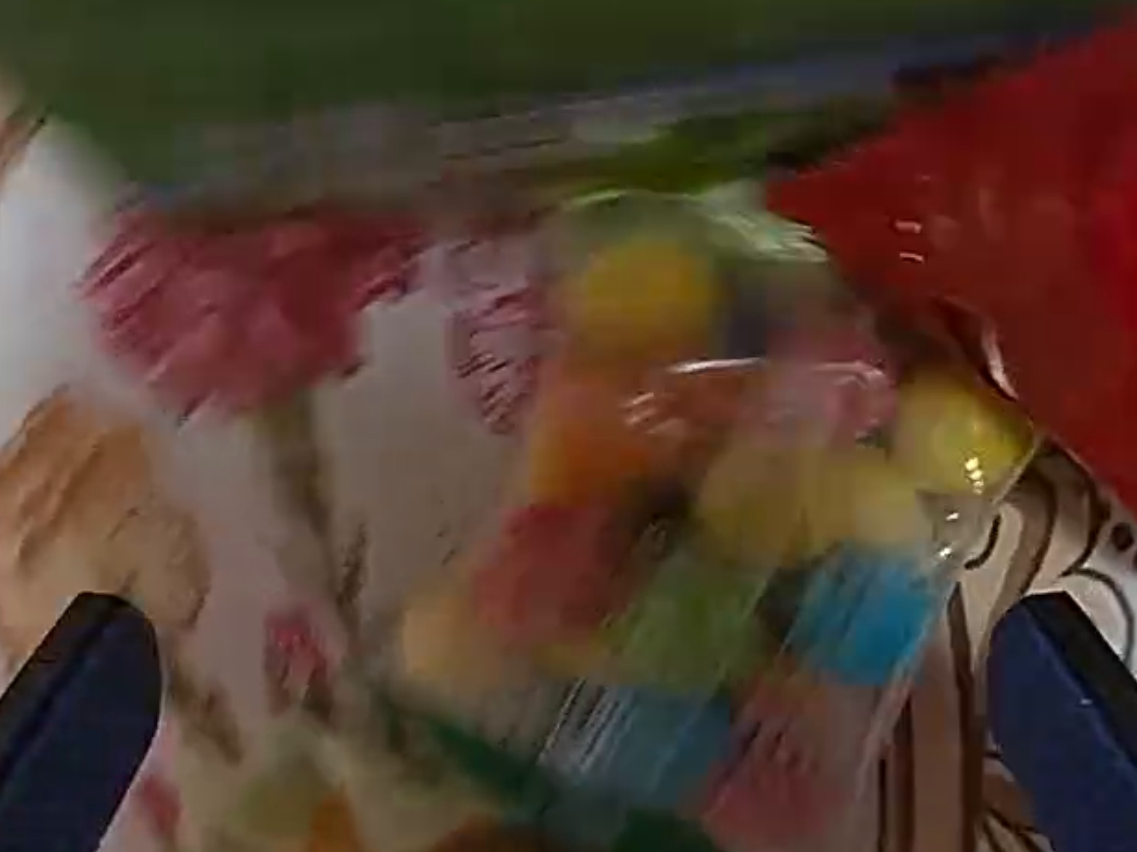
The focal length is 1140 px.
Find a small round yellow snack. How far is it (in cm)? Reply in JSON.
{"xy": [954, 434], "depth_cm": 11.7}
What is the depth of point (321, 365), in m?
0.135
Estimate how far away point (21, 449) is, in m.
0.141
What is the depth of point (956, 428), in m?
0.117
